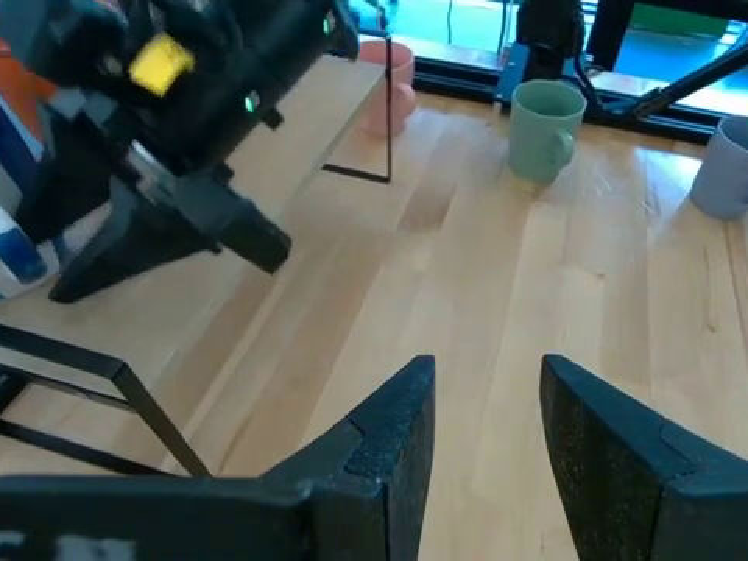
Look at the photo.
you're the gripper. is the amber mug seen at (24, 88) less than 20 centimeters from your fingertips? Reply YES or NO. NO
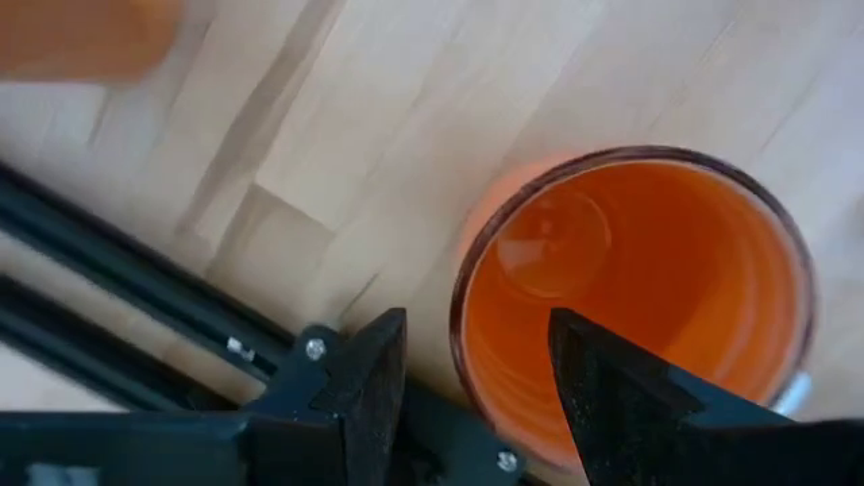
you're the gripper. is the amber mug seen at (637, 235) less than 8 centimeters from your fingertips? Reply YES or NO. NO
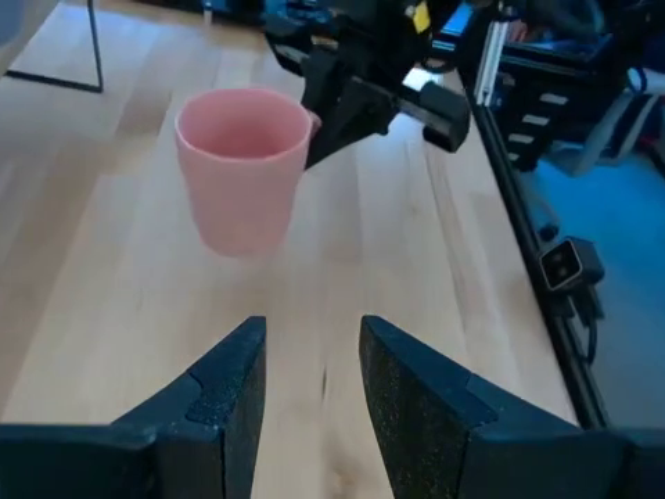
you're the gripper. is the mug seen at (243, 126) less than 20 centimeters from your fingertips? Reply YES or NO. NO
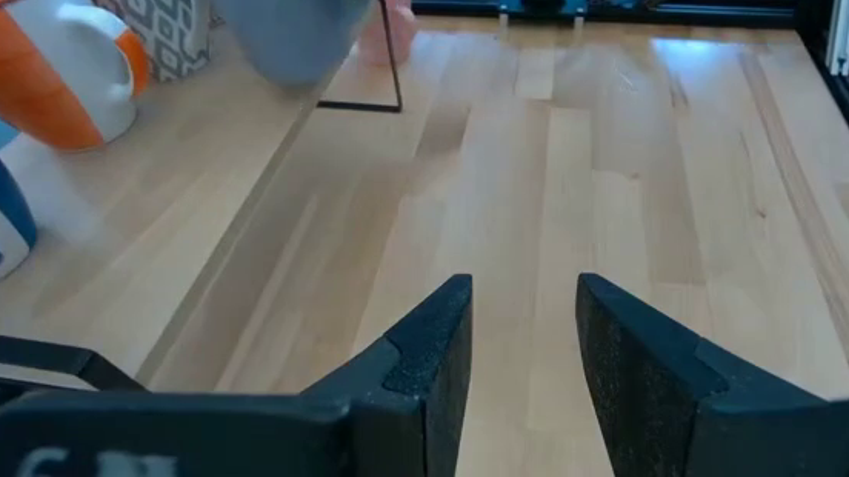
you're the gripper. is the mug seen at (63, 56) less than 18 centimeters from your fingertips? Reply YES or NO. NO
